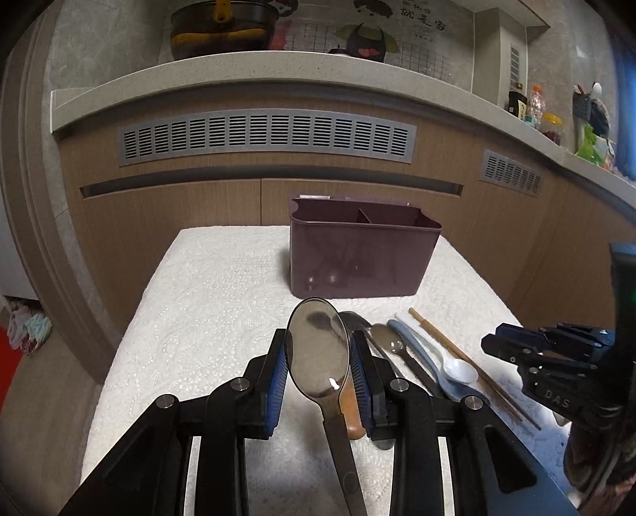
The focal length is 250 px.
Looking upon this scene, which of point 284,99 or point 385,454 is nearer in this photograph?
point 385,454

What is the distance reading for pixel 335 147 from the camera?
425 mm

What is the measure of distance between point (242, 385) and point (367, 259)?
233mm

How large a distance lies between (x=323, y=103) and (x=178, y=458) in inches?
18.47

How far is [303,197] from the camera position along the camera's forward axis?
311mm

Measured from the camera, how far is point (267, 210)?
1.554 feet

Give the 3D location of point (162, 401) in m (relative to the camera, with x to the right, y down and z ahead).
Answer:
(-0.049, 0.045, 0.059)

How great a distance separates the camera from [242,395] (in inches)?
2.64

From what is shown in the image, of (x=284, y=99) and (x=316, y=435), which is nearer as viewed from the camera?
(x=316, y=435)

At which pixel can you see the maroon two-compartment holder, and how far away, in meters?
(360, 259), 0.285 meters

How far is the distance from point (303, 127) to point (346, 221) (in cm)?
20.0

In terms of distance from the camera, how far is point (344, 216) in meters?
0.333

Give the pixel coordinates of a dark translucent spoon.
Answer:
(317,353)

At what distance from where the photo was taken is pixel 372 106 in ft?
1.279

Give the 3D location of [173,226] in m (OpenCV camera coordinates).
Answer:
(-0.295, -0.068, 0.454)

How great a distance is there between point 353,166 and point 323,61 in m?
0.205

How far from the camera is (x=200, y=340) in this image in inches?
9.21

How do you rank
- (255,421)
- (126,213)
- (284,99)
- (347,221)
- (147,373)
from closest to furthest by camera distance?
1. (255,421)
2. (147,373)
3. (347,221)
4. (284,99)
5. (126,213)

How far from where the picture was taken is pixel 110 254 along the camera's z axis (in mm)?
455
